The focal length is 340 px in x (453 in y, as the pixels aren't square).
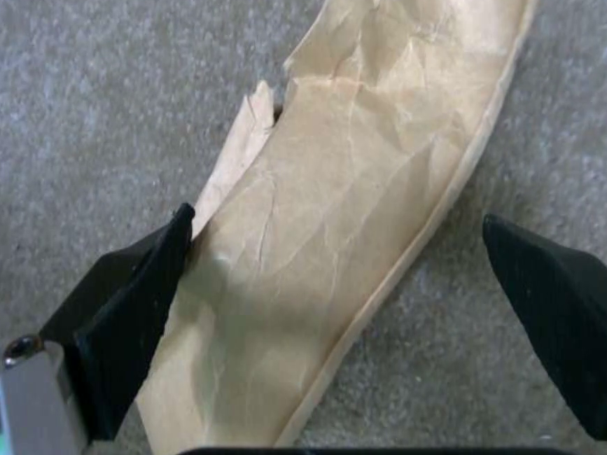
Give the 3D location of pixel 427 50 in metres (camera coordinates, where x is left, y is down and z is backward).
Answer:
(-0.054, -0.058, -0.148)

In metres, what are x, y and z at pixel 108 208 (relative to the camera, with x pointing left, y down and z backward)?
(0.100, -0.007, -0.178)

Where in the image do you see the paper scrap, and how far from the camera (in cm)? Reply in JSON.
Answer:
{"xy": [340, 209], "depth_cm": 12.8}

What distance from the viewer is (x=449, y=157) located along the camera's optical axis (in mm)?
136

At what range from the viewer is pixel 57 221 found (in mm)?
182

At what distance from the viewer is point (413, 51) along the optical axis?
149mm

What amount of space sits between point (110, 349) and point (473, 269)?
0.132 m

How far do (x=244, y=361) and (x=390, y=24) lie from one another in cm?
12.2

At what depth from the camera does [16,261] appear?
0.595ft

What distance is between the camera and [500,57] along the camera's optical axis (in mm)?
142

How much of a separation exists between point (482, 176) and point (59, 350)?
6.03 inches

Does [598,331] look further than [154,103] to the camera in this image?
No

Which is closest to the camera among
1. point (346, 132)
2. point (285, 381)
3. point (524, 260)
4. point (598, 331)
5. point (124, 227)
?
point (598, 331)

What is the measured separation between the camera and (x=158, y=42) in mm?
194

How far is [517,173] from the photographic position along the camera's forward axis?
0.470ft

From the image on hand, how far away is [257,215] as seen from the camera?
12.8 centimetres

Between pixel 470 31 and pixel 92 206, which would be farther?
pixel 92 206

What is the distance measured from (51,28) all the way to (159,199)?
11.6 centimetres
